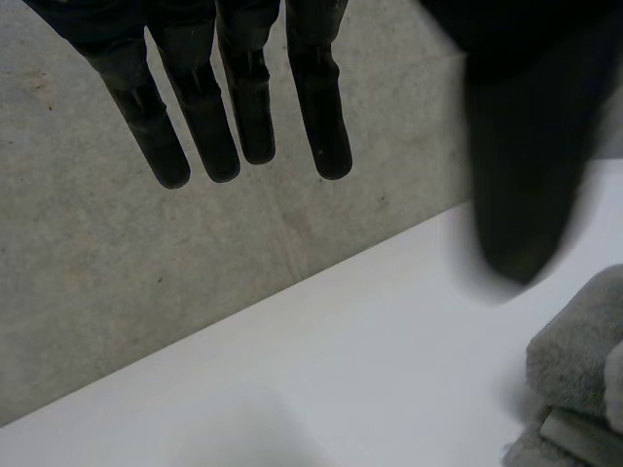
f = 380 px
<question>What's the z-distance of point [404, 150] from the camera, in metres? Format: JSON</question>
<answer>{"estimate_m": 0.747}</answer>
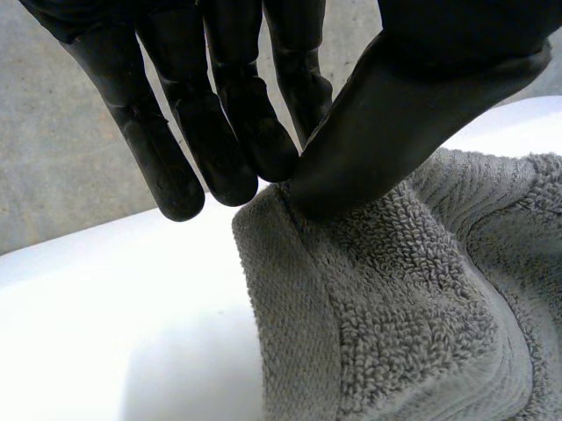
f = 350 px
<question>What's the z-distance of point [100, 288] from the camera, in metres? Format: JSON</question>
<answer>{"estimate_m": 0.364}</answer>
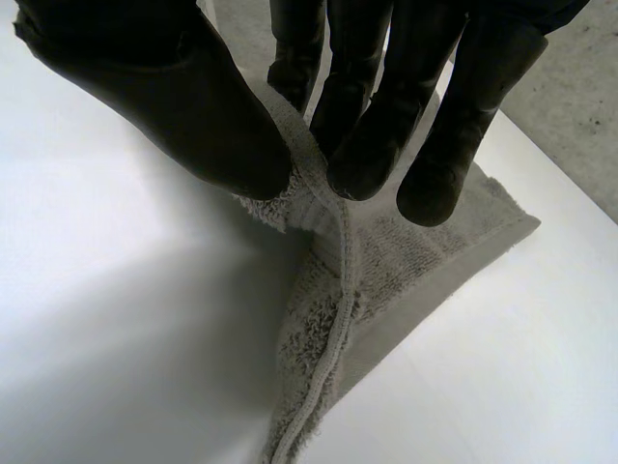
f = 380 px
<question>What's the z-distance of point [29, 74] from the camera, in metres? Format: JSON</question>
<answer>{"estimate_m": 0.203}</answer>
